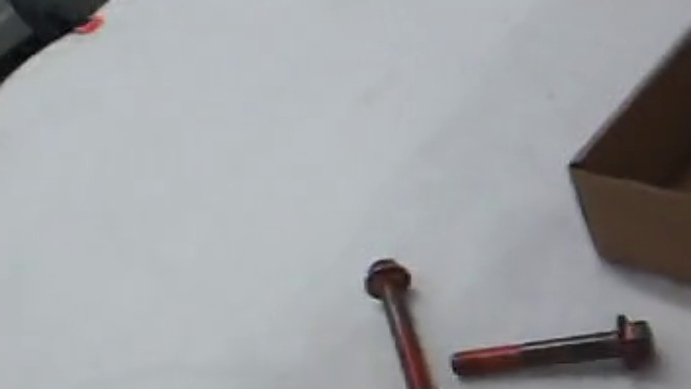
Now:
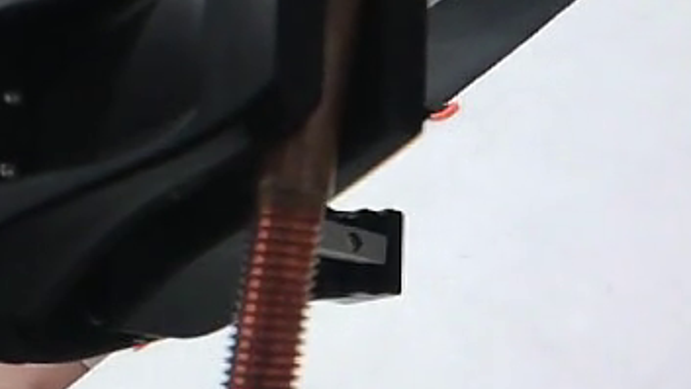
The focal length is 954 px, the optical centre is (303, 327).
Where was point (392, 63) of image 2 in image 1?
moved
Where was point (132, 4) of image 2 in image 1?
moved
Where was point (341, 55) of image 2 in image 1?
moved
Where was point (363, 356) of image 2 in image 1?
out of view
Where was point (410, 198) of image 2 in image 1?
[51, 123]
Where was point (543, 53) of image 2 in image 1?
out of view
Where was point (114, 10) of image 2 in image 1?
moved
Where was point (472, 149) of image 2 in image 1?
[113, 73]
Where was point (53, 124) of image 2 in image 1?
moved
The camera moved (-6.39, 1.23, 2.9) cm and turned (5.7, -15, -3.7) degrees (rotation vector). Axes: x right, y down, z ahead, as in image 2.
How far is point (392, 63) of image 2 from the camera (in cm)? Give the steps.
Match in image 1: it moved, so can't triangulate
Depth ≈ 11.4 cm
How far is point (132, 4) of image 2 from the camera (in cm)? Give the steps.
Match in image 1: it moved, so can't triangulate
Depth ≈ 12.6 cm
